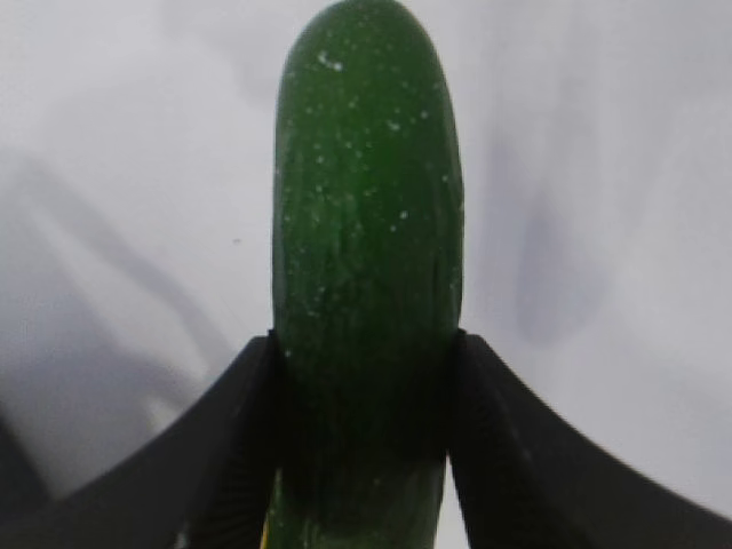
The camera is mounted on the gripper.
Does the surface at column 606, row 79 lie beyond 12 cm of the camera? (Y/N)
Y
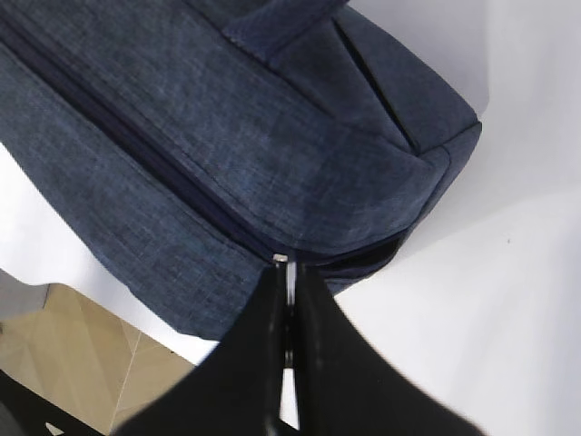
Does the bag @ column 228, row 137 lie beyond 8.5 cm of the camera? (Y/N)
Y
